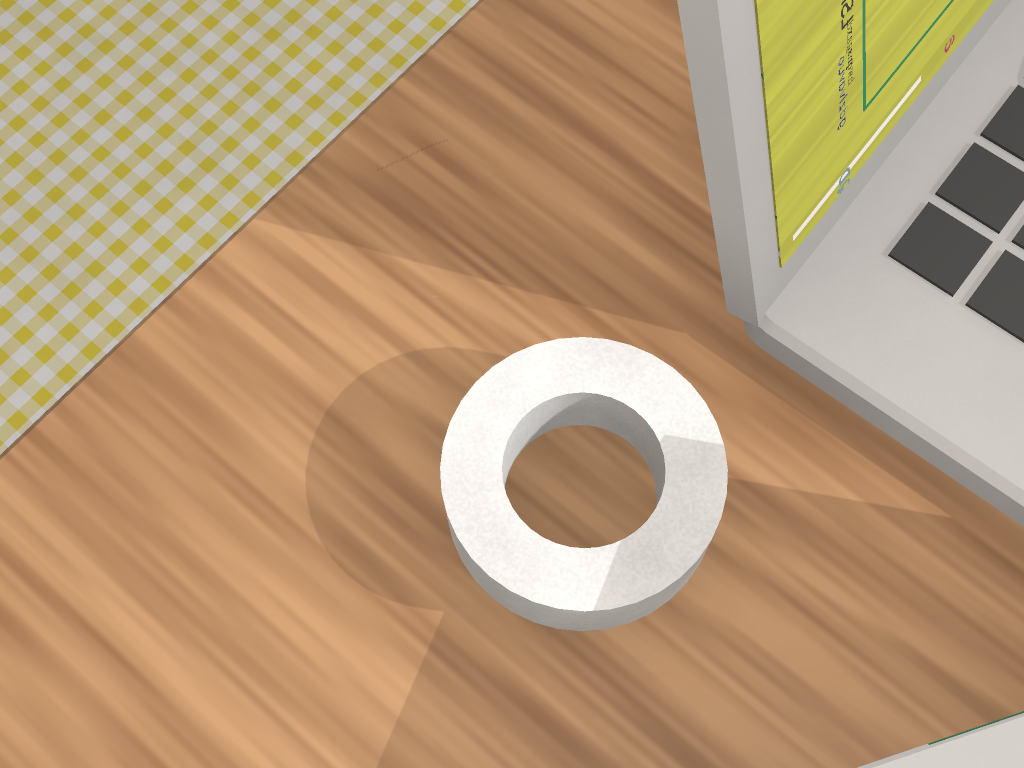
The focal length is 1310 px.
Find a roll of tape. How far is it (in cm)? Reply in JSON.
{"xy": [612, 404], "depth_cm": 26.5}
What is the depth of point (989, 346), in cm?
27.2
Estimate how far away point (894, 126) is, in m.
0.284
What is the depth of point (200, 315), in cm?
29.1
